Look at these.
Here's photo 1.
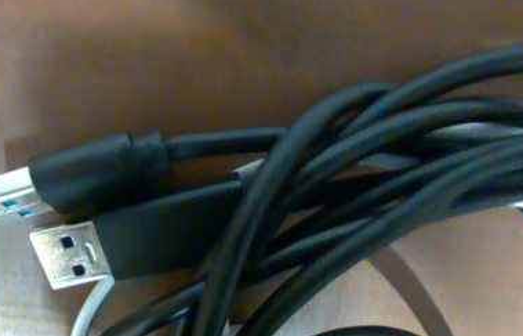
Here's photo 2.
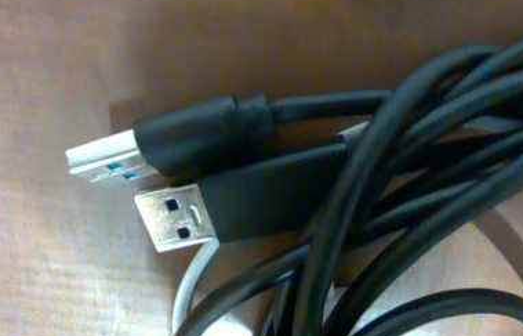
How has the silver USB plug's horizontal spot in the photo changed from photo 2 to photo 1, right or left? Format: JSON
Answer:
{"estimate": "left"}
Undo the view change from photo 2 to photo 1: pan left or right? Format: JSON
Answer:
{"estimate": "left"}
